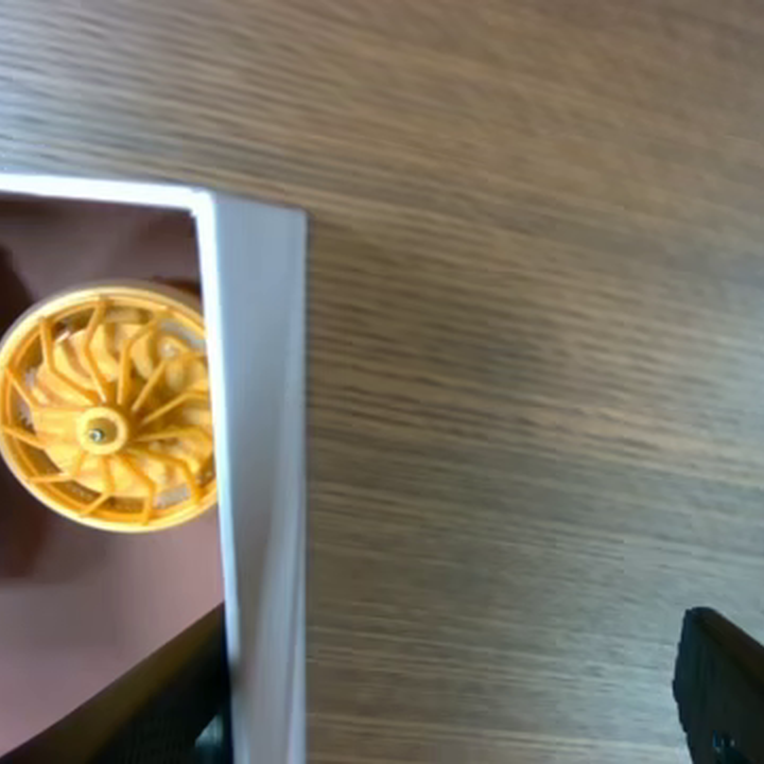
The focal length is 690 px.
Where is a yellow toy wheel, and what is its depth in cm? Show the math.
Position in the image: (98, 378)
Edges: (90, 287), (108, 530)
Size in pixels = √((108 − 90)² + (530 − 287)²) = 244 px
Real size ≈ 5.0 cm
Distance from the camera = focal length × real size / size in pixels = 690 × 5.0 / 244 = 14.1 cm
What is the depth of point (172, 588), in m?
0.17
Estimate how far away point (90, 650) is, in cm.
16.8
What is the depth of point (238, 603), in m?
0.08
